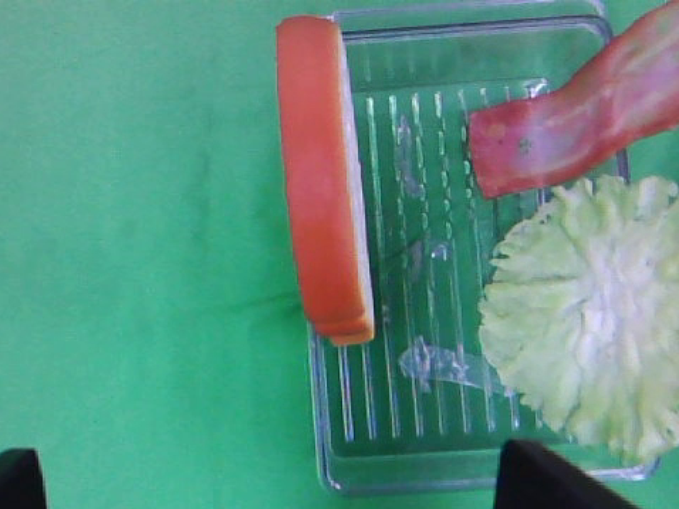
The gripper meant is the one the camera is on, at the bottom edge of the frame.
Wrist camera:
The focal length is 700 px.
Operator: Could you tell me the side and height adjustment to line the gripper up with the bacon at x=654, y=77 in cm?
Robot: right: 15 cm; up: 6 cm
Operator: Forward distance along the approach axis, fingertips to the bacon in cm?
Robot: 18 cm
